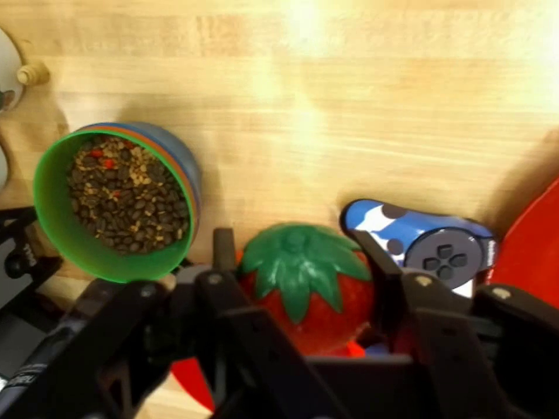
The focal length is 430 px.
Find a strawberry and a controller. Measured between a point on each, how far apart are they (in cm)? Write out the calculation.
Strawberry: at (305, 277), depth ≈ 12.8 cm
Controller: at (442, 244), depth ≈ 26.3 cm
Offset in the image plane ≈ 11.2 cm
Depth offset = 26.3 - 12.8 = 13.5 cm
Straight-line distance = sqrt(offset in the image plane^2 + depth offset^2) = sqrt(11.2^2 + 13.5^2) = 17.5 cm
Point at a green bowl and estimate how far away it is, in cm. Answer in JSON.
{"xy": [99, 261], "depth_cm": 33.3}
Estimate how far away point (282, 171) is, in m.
0.32
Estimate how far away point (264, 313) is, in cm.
10.0
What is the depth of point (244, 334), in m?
0.09
